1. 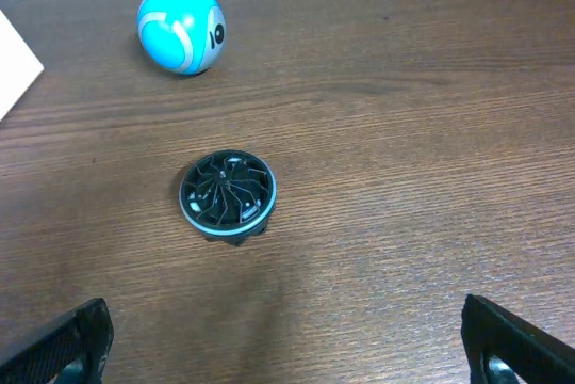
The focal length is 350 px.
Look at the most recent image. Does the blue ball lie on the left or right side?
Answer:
left
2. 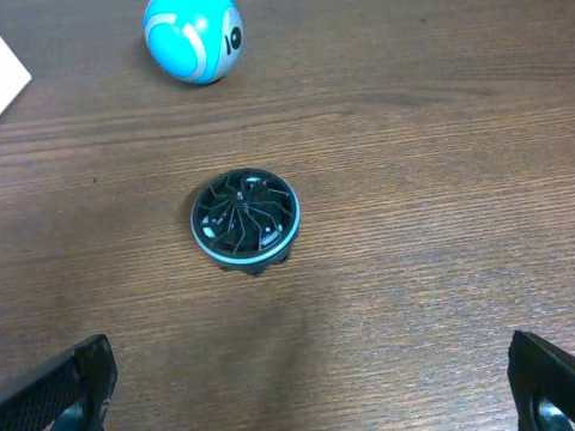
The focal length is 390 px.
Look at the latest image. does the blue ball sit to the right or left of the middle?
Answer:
left
